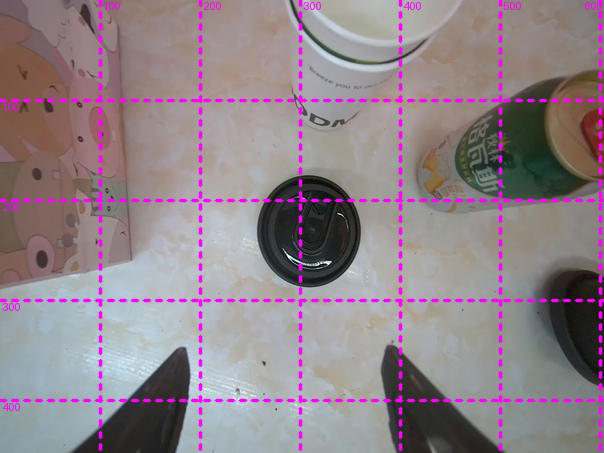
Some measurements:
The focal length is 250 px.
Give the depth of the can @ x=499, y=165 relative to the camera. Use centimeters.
15.7
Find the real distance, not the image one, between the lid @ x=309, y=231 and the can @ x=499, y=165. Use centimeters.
12.7
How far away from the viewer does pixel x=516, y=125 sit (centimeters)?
14.2
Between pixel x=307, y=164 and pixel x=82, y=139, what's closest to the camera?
pixel x=82, y=139
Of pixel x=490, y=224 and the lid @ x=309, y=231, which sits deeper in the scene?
pixel x=490, y=224
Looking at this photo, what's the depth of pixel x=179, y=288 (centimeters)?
22.0
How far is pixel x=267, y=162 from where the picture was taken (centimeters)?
23.2
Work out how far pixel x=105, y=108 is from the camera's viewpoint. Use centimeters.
18.9
